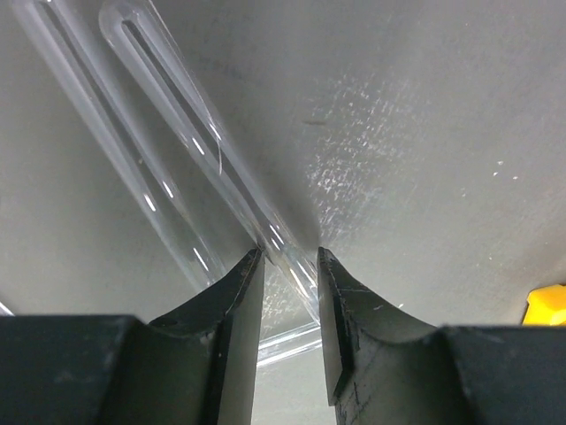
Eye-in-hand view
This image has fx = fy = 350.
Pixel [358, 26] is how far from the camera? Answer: 10.4 cm
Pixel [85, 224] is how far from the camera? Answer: 12.8 cm
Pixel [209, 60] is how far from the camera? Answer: 10.3 cm
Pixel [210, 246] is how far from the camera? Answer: 14.4 cm
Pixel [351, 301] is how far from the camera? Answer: 8.7 cm
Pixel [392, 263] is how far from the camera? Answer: 16.7 cm
